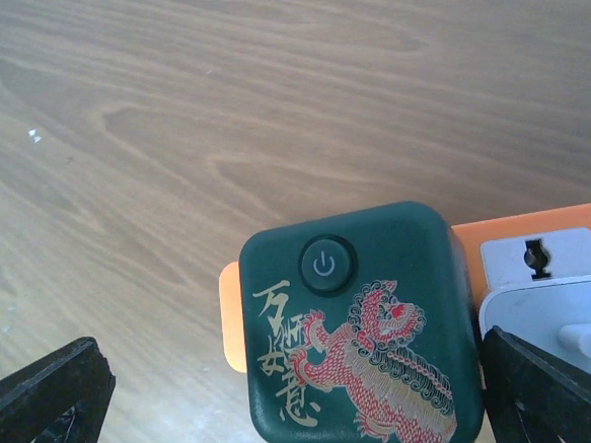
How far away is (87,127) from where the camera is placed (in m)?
0.286

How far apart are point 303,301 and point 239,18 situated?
0.212m

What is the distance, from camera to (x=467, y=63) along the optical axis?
18.2 cm

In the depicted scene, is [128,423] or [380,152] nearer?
[380,152]

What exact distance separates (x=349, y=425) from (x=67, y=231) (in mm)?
262

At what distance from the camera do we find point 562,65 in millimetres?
166

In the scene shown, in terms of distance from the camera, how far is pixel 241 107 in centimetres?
23.2

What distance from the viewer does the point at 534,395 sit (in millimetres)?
74

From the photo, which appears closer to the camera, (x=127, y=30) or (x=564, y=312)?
(x=564, y=312)

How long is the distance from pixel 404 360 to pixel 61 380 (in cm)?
6.7

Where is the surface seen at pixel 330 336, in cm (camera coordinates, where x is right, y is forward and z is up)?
(0.8, 8.7, -2.5)

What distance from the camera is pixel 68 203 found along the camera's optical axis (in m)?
0.281

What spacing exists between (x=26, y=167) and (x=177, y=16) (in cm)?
17.0

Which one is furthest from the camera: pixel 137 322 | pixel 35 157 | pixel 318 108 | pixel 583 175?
pixel 35 157

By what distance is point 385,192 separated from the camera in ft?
0.619

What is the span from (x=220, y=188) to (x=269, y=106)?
0.054m

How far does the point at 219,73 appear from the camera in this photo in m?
0.243

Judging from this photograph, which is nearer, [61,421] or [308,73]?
[61,421]

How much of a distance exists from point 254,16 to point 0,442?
0.784ft

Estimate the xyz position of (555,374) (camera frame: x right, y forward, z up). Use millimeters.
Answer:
(46, 69, -27)

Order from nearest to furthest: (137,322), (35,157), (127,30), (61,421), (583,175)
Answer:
(61,421) < (583,175) < (137,322) < (127,30) < (35,157)

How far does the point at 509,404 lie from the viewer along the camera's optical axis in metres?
0.083

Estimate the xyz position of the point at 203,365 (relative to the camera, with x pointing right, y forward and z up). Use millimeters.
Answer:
(-50, 215, -78)
